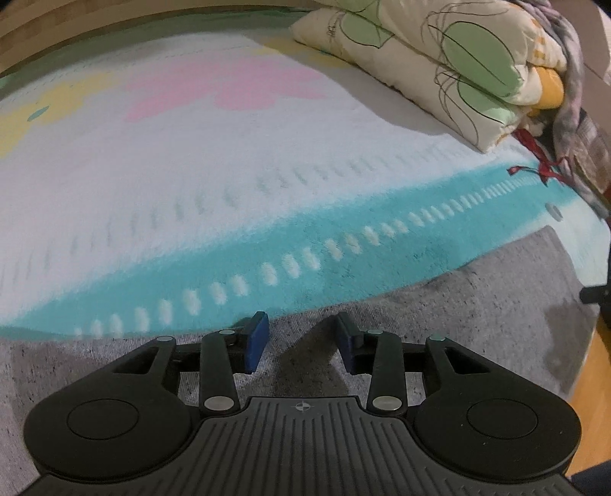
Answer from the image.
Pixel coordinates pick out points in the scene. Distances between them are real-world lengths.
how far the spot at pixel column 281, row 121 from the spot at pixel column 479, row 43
278 mm.
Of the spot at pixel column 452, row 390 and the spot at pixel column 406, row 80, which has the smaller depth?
The spot at pixel column 452, row 390.
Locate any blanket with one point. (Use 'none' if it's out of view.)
column 191, row 172
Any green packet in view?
No.
